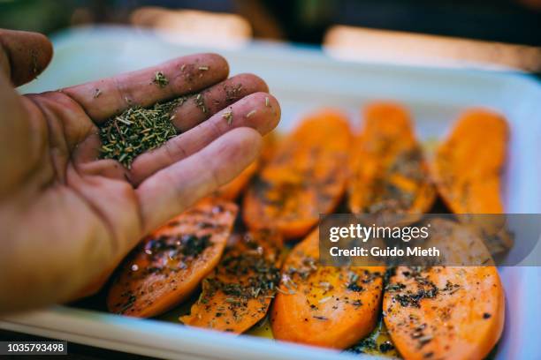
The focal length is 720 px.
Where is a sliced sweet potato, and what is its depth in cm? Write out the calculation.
Position in the image: (476, 171)
Opposite edges: (468, 111), (491, 252)
Size in pixels = √((491 − 468)² + (252 − 111)²) = 143 px
Actual size ≈ 9.5 cm
Depth = focal length × actual size / size in pixels = 720 × 9.5 / 143 = 47.8 cm
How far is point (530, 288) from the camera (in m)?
0.38
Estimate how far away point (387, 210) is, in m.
0.44
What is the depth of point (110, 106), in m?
0.39
